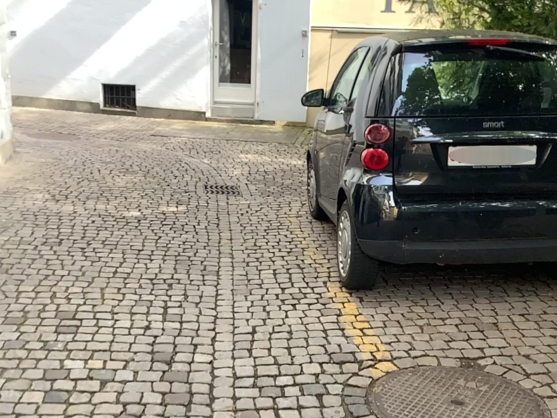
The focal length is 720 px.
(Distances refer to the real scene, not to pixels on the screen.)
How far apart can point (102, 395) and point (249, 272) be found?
190 centimetres

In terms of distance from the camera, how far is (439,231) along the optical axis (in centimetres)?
409

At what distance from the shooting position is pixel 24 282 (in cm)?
431

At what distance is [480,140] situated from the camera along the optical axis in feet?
13.3

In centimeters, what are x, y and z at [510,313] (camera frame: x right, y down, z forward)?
(129, 58, 402)

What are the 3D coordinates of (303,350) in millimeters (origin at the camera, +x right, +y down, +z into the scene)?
(124, 703, 3558)

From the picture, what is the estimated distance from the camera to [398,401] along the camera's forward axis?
3019 mm

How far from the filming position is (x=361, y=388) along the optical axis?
316 cm

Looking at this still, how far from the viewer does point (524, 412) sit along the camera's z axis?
2.93m

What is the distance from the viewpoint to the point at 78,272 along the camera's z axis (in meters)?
4.57

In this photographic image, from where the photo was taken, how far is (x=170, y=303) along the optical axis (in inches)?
164

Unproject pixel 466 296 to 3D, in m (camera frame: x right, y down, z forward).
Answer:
(1.12, 0.52, 4.30)

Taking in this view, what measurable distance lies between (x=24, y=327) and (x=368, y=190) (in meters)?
2.04

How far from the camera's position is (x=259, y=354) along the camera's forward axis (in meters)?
3.51
